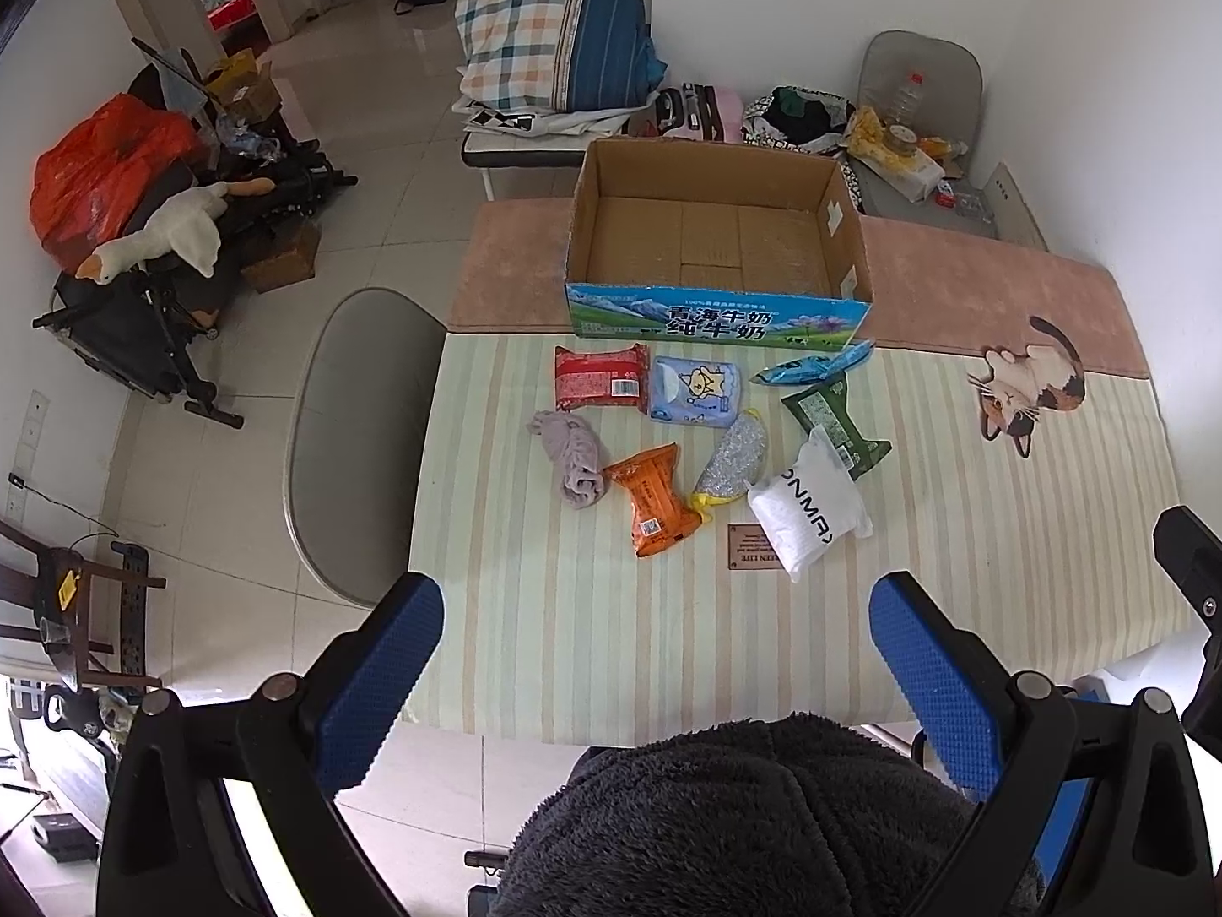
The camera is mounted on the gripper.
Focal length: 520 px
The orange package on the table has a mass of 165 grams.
- narrower than 0.03 m, the cloth roll near (572, 459)? Reply YES or NO.
= NO
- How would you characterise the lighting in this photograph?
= Bright and fairly even indoor lighting.
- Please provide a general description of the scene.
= A table with a striped covering holds an open cardboard box and an assortment of small soft packages, together with a rolled cloth and a silvery sponge-like item. Around the table are chairs, some of them piled with belongings, and a white goose plush toy rests among items on the left. A gripper with blue pads and a dark fuzzy object appear in the foreground.
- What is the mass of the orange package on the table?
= 165 grams
- Compute the real length of the cloth roll near (572, 459). (in m)
= 0.11
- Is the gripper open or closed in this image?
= The gripper is open, with its two blue-padded jaws set wide apart.
